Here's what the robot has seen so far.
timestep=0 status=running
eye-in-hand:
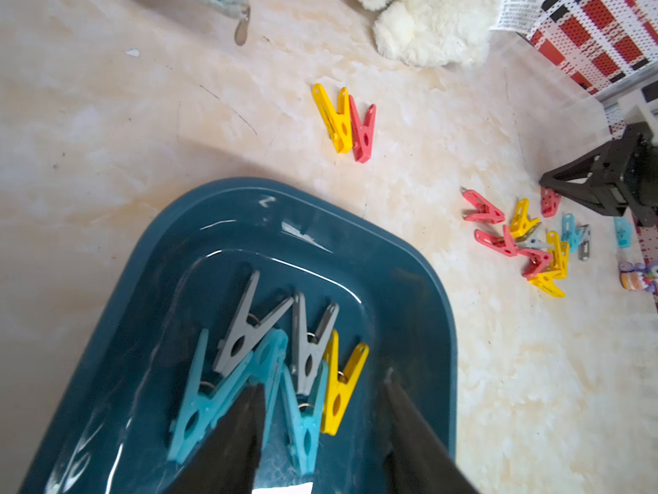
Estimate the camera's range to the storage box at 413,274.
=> 16.5cm
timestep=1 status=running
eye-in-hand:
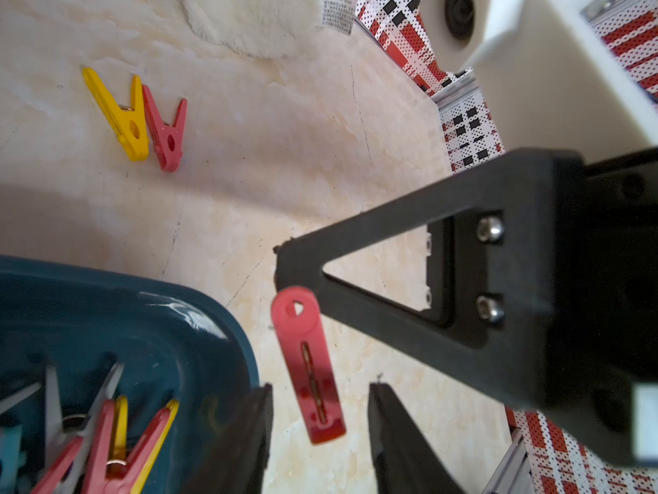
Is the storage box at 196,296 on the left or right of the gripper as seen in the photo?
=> left
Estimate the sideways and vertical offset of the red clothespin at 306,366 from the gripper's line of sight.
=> left 0.4cm, up 2.4cm
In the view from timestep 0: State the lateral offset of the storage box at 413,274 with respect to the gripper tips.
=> right 5.5cm
